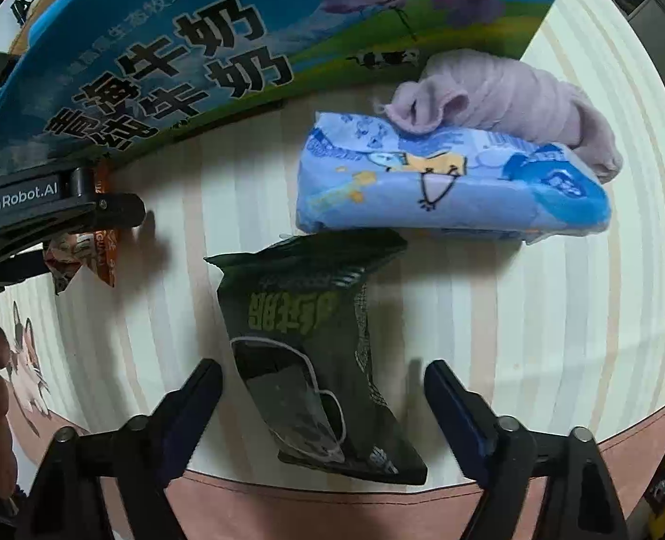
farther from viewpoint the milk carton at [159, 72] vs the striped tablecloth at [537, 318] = The striped tablecloth.
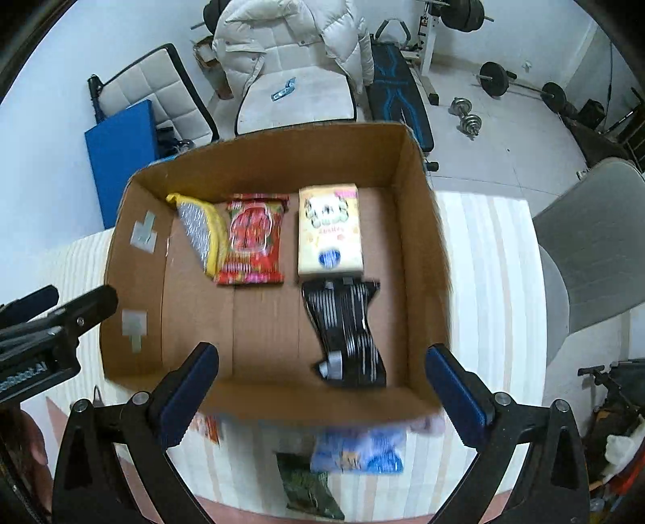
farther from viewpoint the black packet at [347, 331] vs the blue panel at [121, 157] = The blue panel.
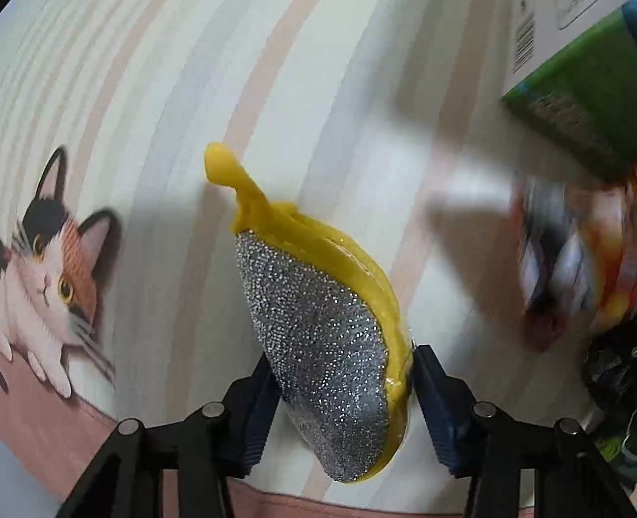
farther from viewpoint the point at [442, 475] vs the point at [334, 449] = The point at [442, 475].
